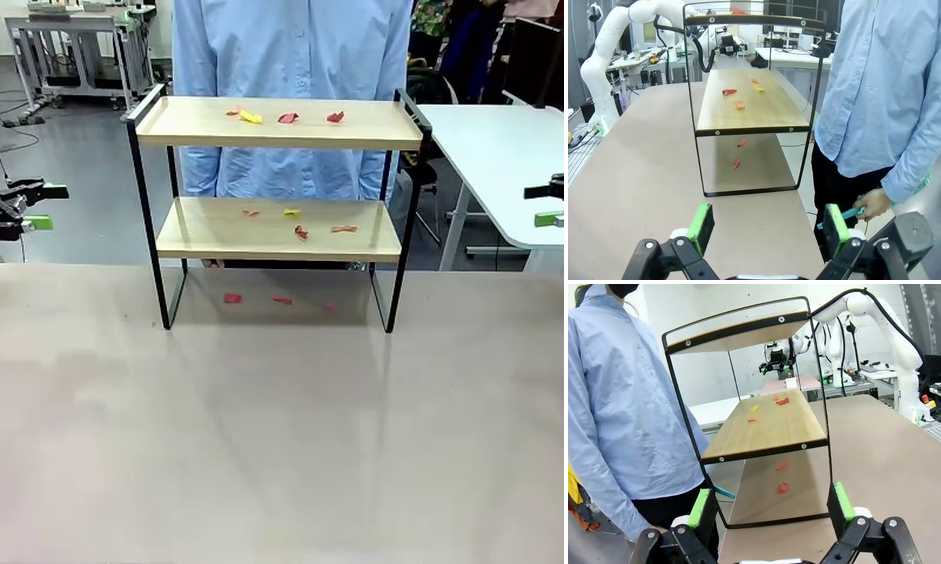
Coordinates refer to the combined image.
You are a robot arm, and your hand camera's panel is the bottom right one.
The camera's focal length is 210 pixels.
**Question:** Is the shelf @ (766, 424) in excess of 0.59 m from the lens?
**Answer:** nope

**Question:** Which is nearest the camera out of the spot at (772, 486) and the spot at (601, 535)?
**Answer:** spot at (772, 486)

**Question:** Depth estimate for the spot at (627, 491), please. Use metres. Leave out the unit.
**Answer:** 0.425

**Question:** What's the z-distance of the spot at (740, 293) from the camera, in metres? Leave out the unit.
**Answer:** 2.905

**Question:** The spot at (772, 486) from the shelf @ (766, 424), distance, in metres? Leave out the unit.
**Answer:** 0.165

